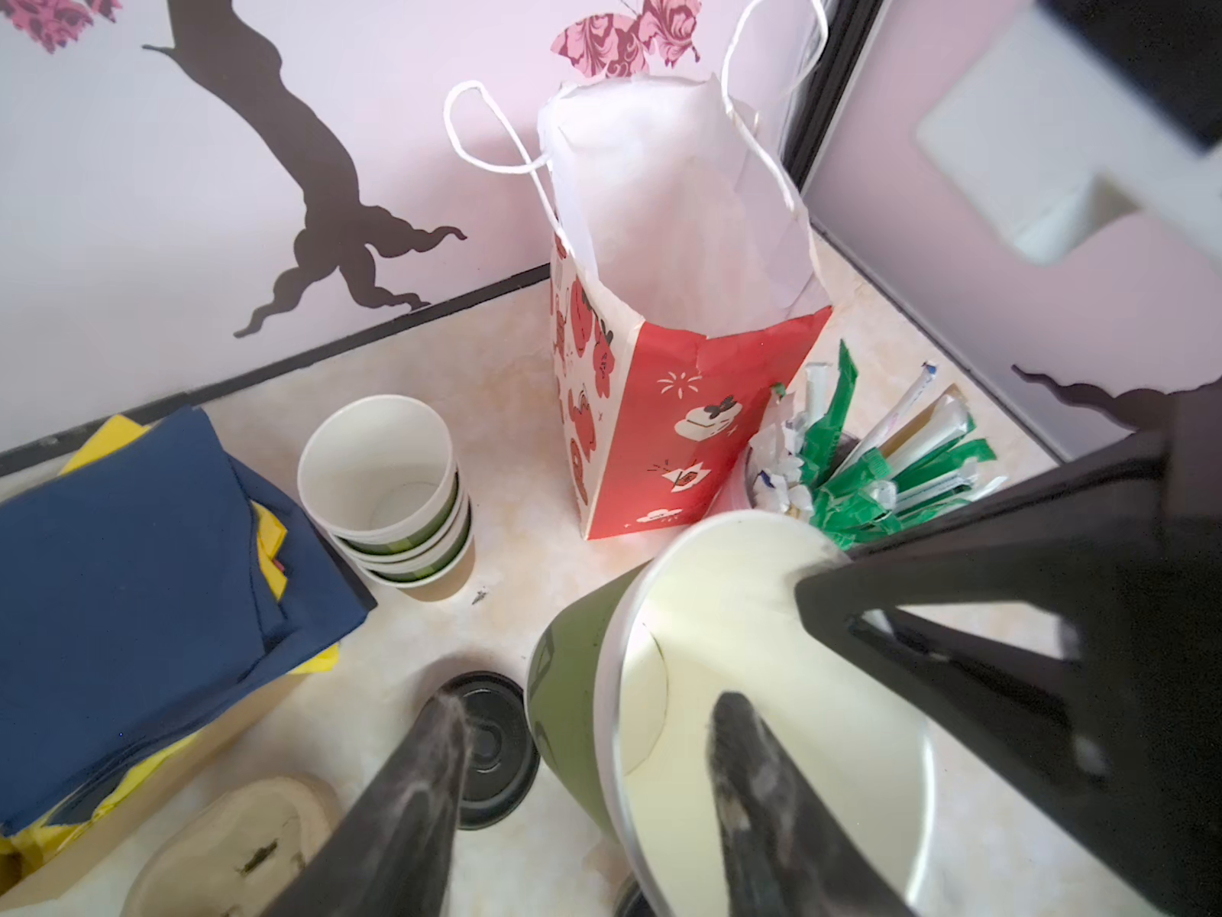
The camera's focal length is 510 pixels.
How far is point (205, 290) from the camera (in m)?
0.482
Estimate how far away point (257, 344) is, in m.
0.540
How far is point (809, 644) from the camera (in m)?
0.151
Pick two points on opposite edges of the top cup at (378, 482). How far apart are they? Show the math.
Real size ≈ 9.2 cm
Edge pixels: (361, 400), (393, 553)
Size in pixels = √((393 - 361)² + (553 - 400)²) = 156 px
